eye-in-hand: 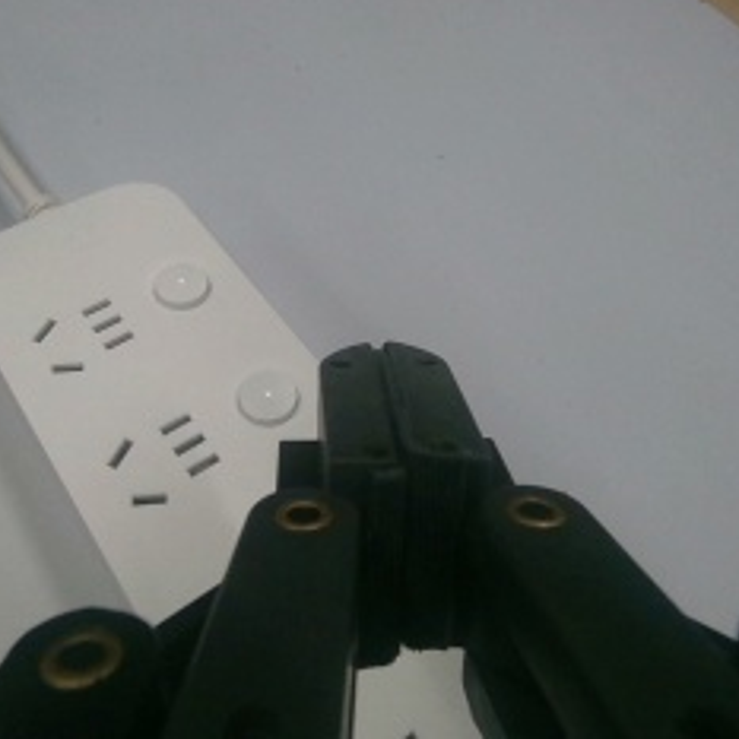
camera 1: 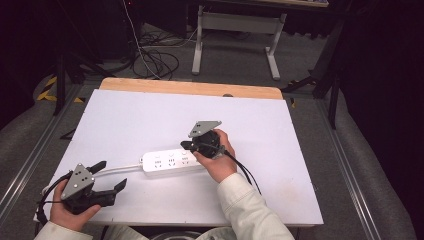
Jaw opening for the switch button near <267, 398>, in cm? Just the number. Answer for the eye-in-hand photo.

1.5

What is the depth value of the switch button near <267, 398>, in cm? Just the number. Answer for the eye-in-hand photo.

16.7

